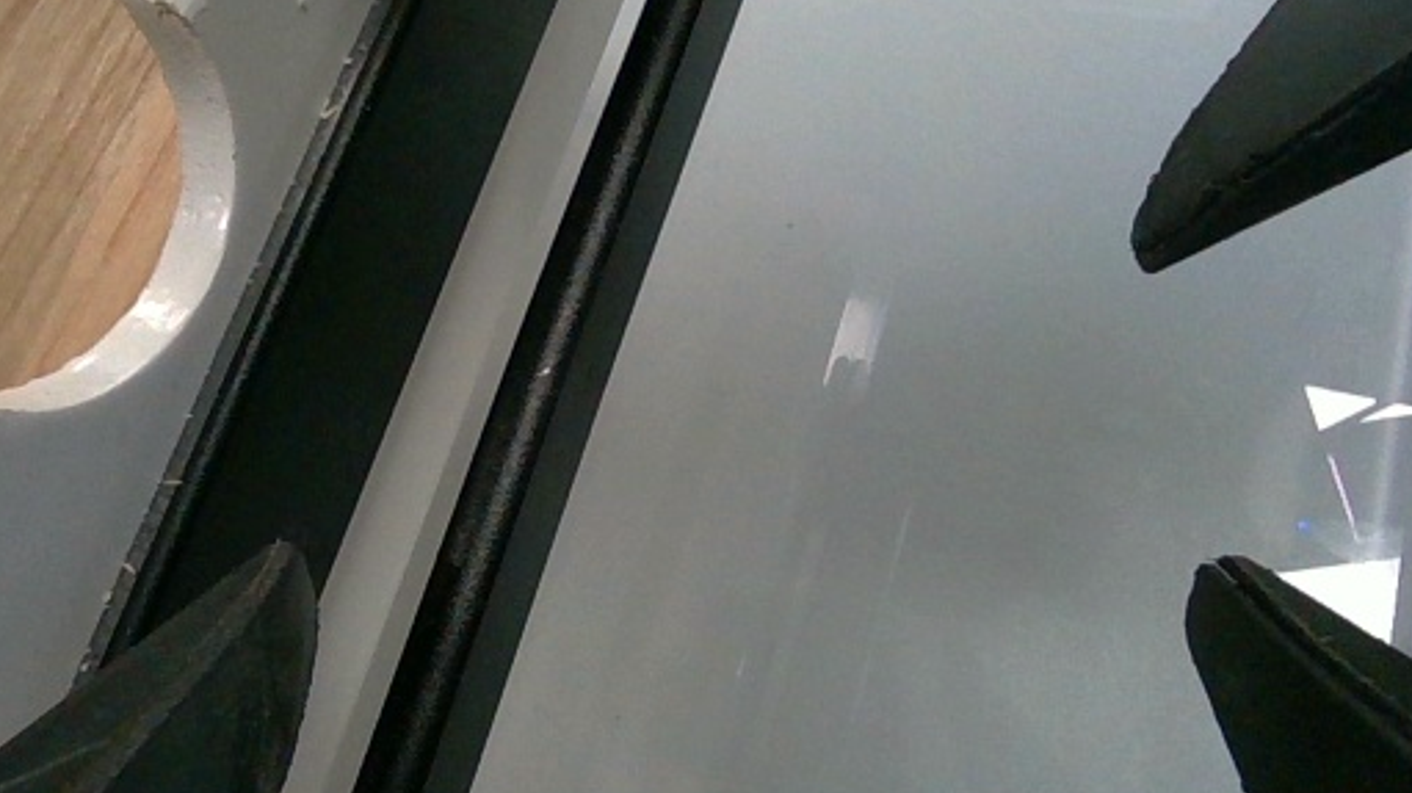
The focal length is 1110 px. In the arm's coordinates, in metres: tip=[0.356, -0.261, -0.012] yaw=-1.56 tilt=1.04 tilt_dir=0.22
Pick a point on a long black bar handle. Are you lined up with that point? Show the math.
Long black bar handle: at (584, 288)
Where the gripper would land if lowered straight down: (929, 785)
Gap right in the picture ≈ -0.013 m
Gap up in the picture ≈ 0.030 m
Picture right, in the arm's axes = (cos(yaw), sin(yaw)) = (cos(-1.56), sin(-1.56)) = (0.011, -1.000)
Picture up, in the arm's axes = (-sin(yaw), cos(yaw)) = (1.000, 0.011)
Move = gap right × picture right + gap up × picture up = -0.013 × (0.011, -1.000) + 0.030 × (1.000, 0.011) = (0.030, 0.013) m
Target = tip + move = (0.356, -0.261) + (0.030, 0.013) = (0.386, -0.248) m
Distance to move = √(0.030² + 0.013²) = 0.033 m
Lined up (within 0.02 m)? 0.033 ≥ 0.02, so no
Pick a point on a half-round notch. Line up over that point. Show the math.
Half-round notch: at (136, 216)
Where the gripper would land if lowered straight down: (929, 785)
Gap right in the picture ≈ -0.105 m
Gap up in the picture ≈ 0.076 m
Picture right, in the arm's axes = (cos(yaw), sin(yaw)) = (cos(-1.56), sin(-1.56)) = (0.011, -1.000)
Picture up, in the arm's axes = (-sin(yaw), cos(yaw)) = (1.000, 0.011)
Move = gap right × picture right + gap up × picture up = -0.105 × (0.011, -1.000) + 0.076 × (1.000, 0.011) = (0.075, 0.106) m
Target = tip + move = (0.356, -0.261) + (0.075, 0.106) = (0.431, -0.155) m
Distance to move = √(0.075² + 0.106²) = 0.130 m
Lined up before moving (within 0.02 m)? 0.130 ≥ 0.02, so no
